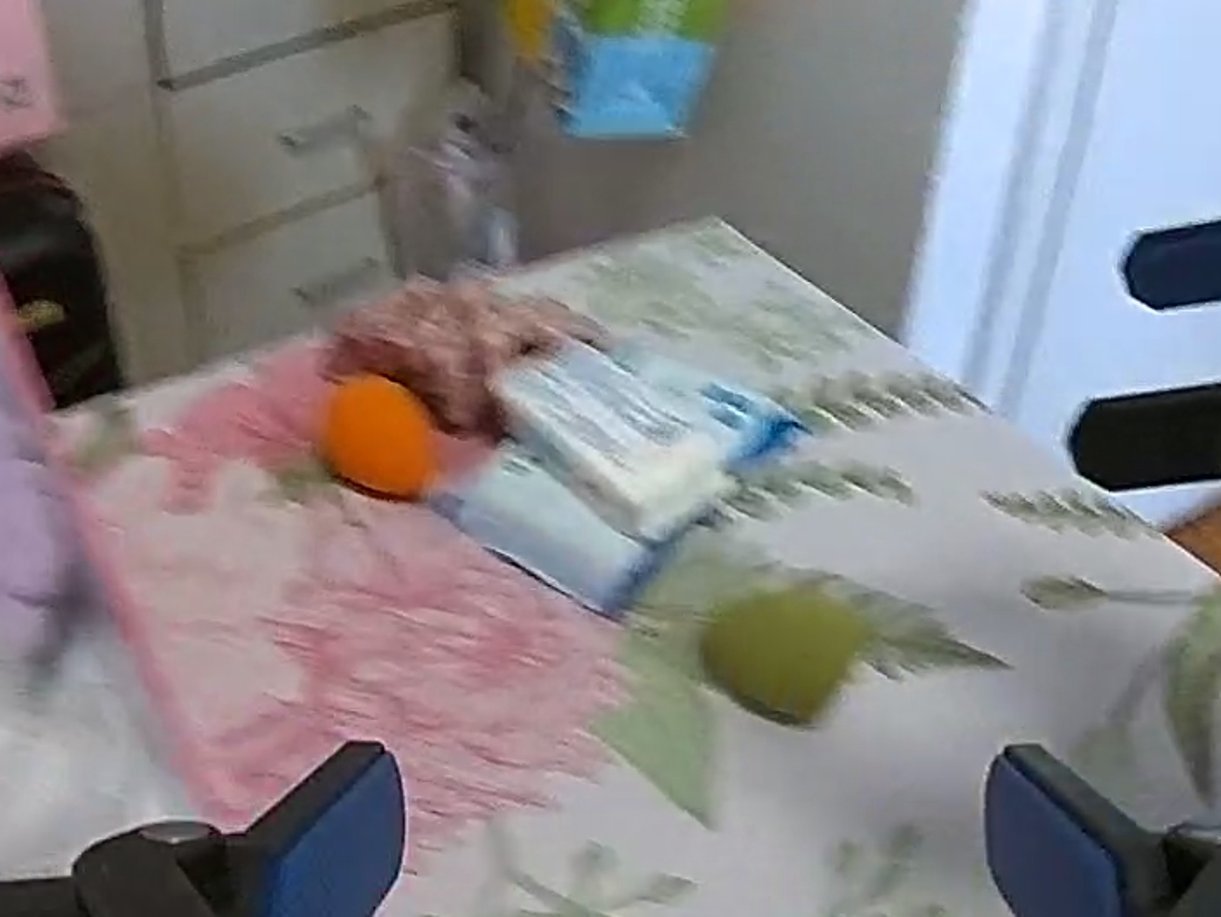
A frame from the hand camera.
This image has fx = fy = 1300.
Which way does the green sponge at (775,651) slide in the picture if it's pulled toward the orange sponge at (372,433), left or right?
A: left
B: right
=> A
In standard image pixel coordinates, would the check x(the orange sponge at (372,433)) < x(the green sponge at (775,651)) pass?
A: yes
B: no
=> A
